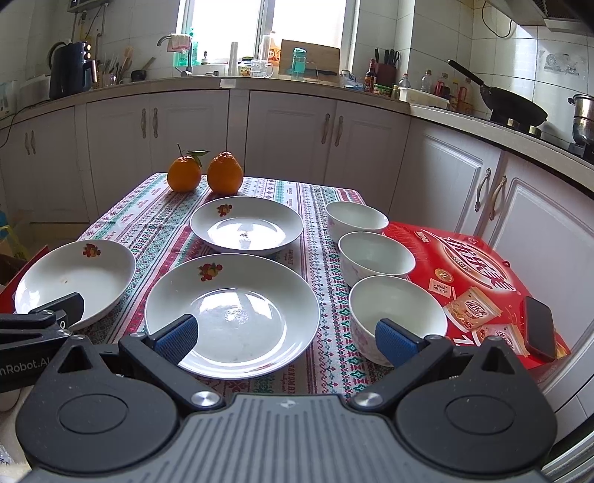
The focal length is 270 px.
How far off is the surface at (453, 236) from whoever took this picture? 59.5 cm
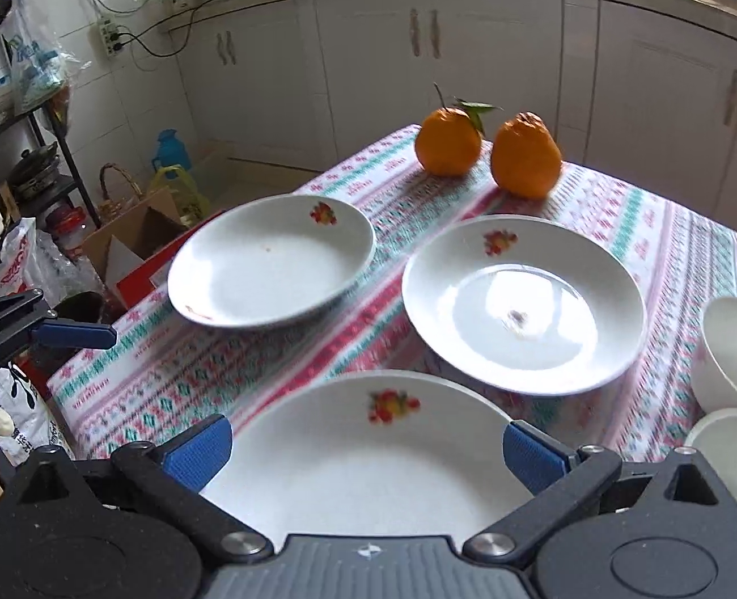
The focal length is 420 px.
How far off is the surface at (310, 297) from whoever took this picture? 34.9 cm
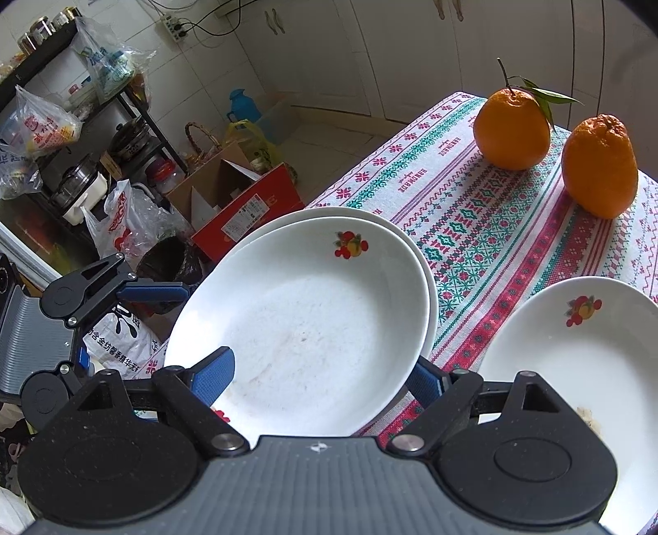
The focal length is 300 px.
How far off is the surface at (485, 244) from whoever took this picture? 21.9 cm
